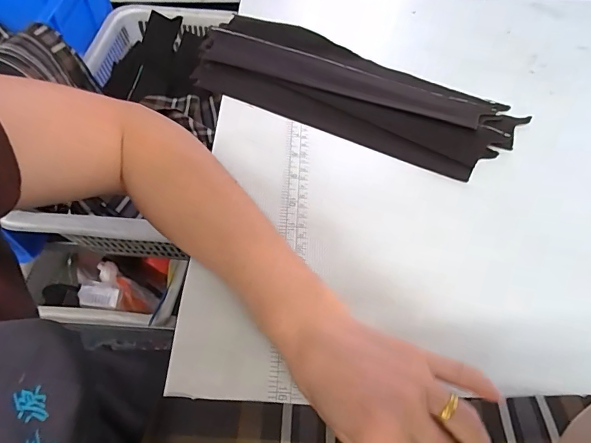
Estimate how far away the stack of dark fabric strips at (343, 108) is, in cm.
41.5
